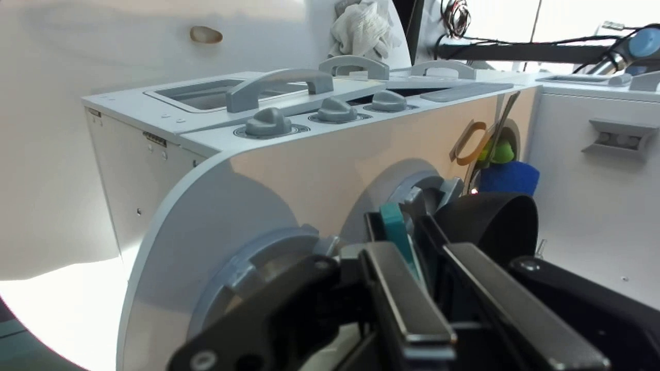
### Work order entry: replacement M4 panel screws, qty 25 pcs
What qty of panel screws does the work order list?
25 pcs

### Which of the spot at column 586, row 62 and the thin grey strip located at column 501, row 126 is at the front, depth-wise?
thin grey strip located at column 501, row 126

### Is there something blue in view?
Yes, there is.

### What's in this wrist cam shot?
A dark gripper reaches toward a white toy-like appliance unit with grey knobs and handles, with a black bowl-shaped item and some colourful items near the front panel.

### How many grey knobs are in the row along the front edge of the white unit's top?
Three

